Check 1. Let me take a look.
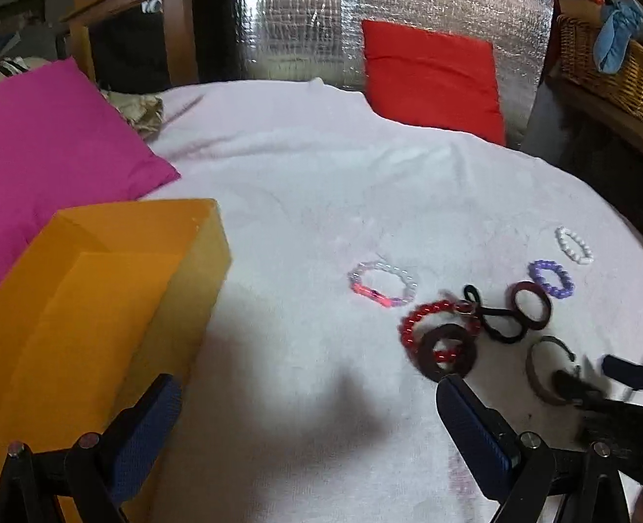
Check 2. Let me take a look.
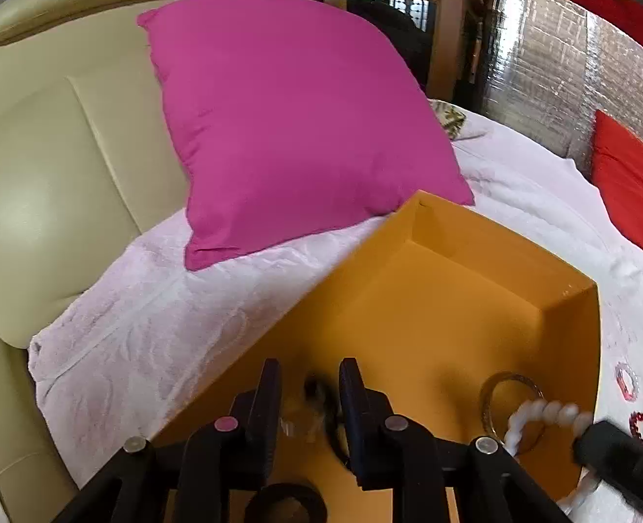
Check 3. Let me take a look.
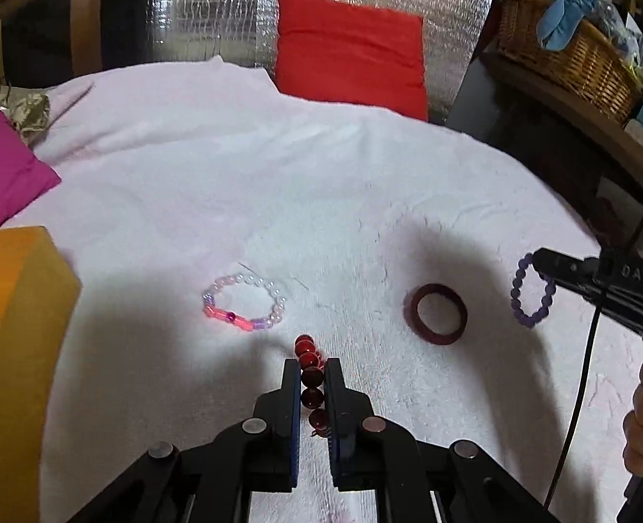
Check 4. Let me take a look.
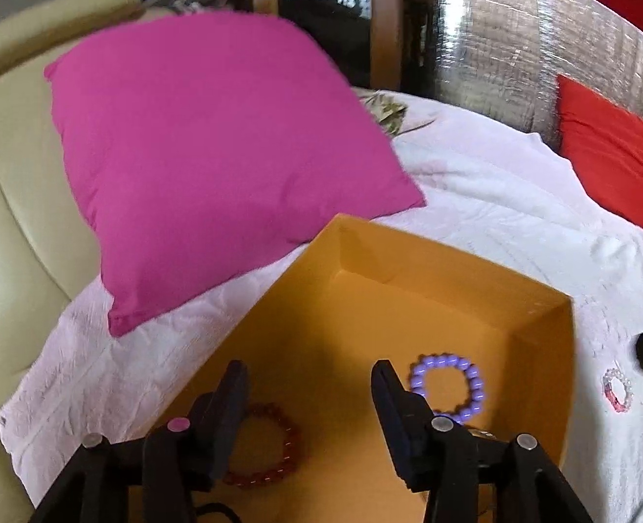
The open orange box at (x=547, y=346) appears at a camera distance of 17.3 cm.
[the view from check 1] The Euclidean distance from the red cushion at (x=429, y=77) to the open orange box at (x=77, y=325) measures 86.8 cm.
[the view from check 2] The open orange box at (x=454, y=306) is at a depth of 24.1 cm.
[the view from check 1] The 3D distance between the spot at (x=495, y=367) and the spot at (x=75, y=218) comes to 39.8 cm.
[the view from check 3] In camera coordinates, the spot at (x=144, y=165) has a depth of 30.7 cm.
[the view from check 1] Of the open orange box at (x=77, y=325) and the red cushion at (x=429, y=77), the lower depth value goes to the open orange box.
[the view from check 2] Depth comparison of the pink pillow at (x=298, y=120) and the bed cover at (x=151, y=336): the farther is the pink pillow.
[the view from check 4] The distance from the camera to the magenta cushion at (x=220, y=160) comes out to 22.9 cm.
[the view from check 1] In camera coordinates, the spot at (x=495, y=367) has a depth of 18.7 cm.
